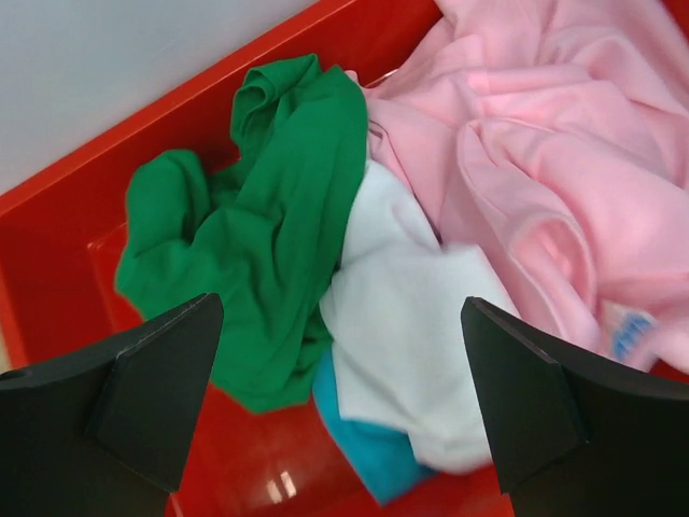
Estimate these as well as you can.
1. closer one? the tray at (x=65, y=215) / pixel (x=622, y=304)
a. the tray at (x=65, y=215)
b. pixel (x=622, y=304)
b.
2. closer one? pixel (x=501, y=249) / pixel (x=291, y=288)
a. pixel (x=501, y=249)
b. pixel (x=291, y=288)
a.
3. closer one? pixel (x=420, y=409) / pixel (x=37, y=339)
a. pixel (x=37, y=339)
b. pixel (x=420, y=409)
b.
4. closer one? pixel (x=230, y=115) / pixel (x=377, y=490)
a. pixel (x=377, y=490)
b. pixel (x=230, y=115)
a.
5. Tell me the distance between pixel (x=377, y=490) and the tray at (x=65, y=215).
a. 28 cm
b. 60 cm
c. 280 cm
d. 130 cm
a.
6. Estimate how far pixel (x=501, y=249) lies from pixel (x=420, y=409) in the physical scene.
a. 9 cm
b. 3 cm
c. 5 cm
a.
